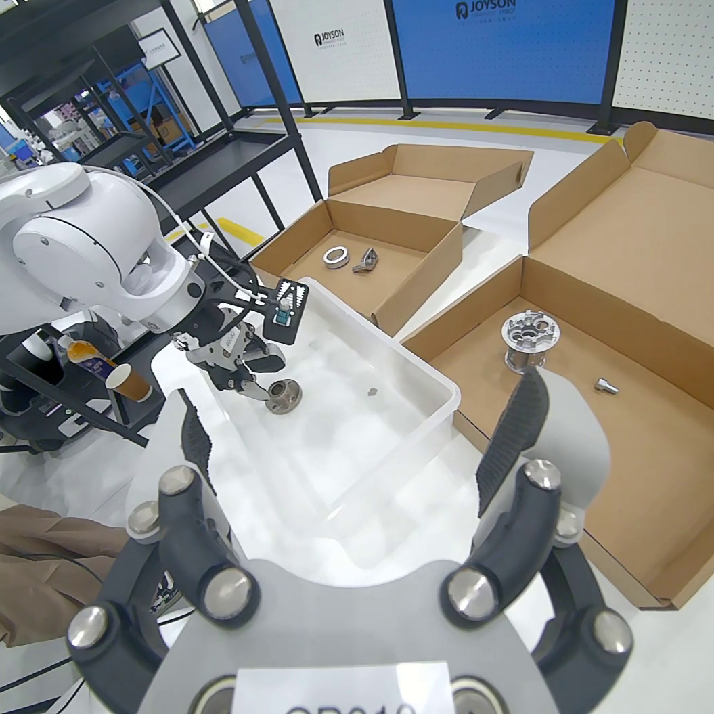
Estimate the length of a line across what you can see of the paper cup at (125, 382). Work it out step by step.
True size ≈ 11.4 cm
Edge pixels: (113, 370), (143, 400)
Apparent size = √((143 - 113)² + (400 - 370)²) = 42 px
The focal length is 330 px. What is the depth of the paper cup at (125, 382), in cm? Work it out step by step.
Depth = focal length · true size / apparent size = 330 · 11.4 / 42 = 89.6 cm
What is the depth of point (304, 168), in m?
0.741
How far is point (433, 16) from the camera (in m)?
1.754
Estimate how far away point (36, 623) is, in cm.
60.9
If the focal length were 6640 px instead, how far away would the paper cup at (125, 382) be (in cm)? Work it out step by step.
Depth = focal length · true size / apparent size = 6640 · 11.4 / 42 = 1802.3 cm
